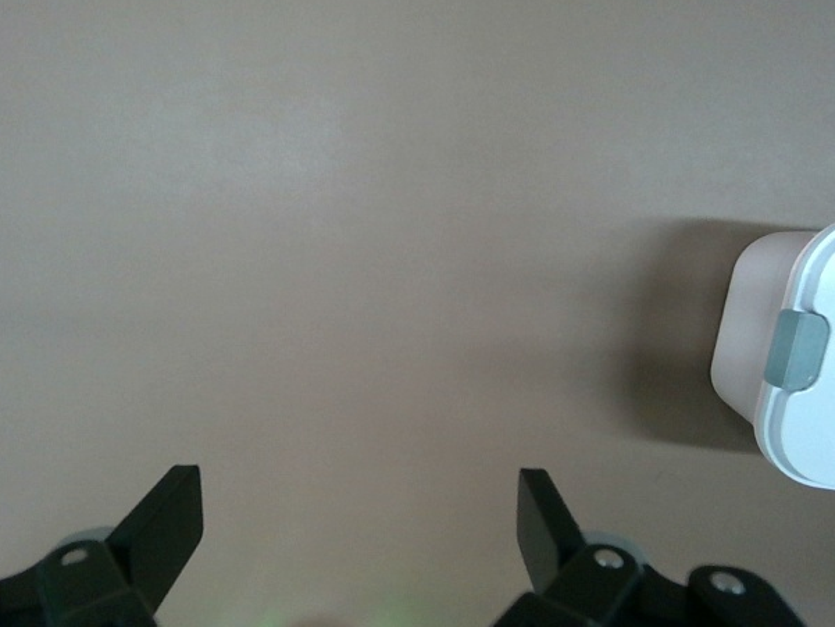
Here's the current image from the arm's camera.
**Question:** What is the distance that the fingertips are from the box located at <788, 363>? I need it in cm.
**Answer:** That's about 42.5 centimetres.

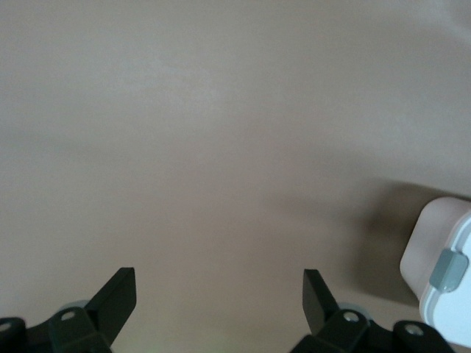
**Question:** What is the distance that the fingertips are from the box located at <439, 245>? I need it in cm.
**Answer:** That's about 44.3 centimetres.

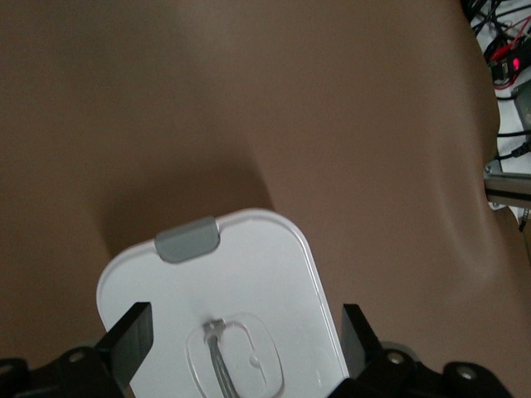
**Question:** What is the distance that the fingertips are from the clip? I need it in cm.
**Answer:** That's about 19.5 centimetres.

